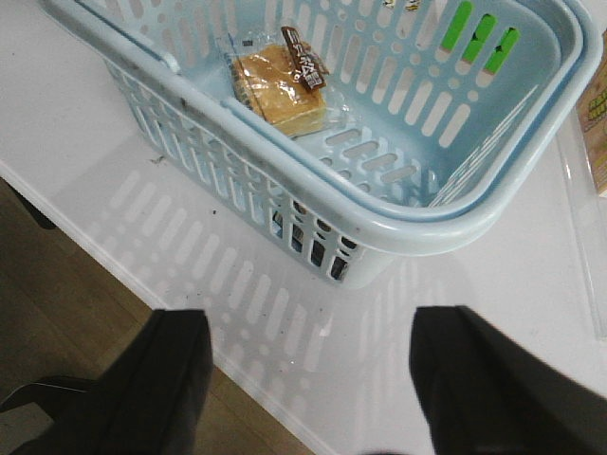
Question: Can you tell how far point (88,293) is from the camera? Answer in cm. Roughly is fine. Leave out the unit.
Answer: 115

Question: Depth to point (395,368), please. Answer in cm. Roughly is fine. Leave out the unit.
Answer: 37

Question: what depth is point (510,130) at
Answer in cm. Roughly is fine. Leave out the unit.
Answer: 26

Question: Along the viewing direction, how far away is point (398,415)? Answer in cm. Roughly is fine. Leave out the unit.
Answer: 35

